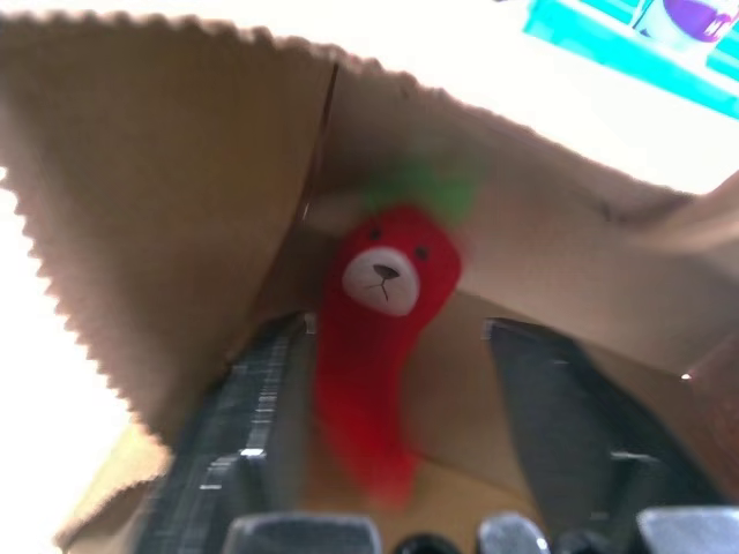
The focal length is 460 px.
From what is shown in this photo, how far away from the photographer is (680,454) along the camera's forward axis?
62mm

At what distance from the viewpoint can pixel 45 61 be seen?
0.057m

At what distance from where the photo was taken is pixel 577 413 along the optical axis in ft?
0.234

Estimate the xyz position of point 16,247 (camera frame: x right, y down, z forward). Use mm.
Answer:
(-43, -4, 56)

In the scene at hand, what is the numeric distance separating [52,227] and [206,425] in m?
0.034

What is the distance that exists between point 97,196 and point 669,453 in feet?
0.290

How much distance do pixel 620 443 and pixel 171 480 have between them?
61 mm

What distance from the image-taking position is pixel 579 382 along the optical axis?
0.074 metres

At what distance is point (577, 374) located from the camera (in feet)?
0.248

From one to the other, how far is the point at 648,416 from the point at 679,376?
177mm

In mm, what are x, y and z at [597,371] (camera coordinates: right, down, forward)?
(40, 16, 77)

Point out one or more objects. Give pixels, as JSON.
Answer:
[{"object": "red chili plush toy", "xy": [388, 289]}]

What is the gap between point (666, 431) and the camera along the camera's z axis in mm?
65

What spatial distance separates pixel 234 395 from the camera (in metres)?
0.067

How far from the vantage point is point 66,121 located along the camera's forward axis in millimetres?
62
